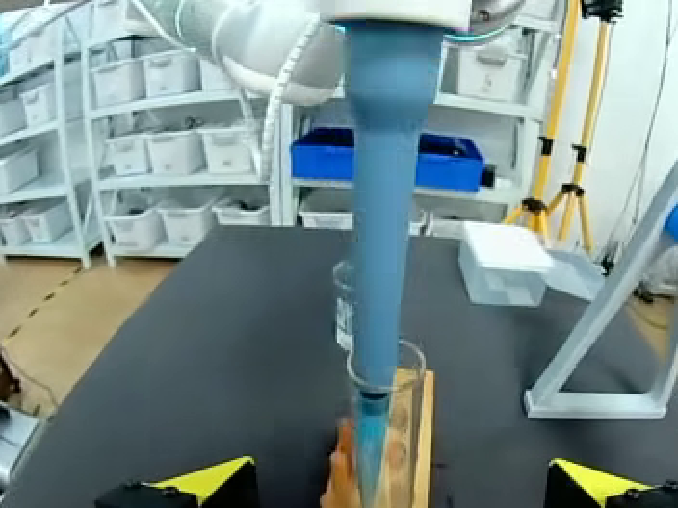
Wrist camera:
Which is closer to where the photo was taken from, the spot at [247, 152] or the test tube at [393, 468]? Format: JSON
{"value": "test tube at [393, 468]"}
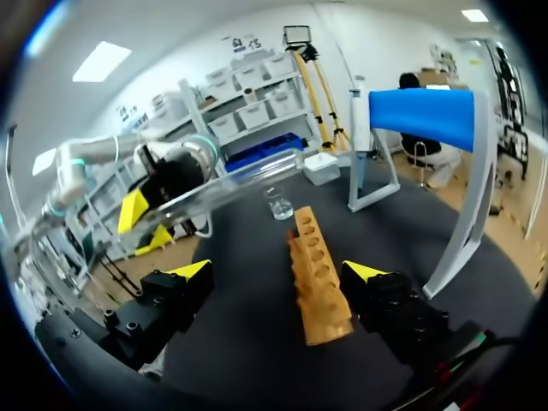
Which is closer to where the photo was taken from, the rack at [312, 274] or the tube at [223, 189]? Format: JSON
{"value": "tube"}
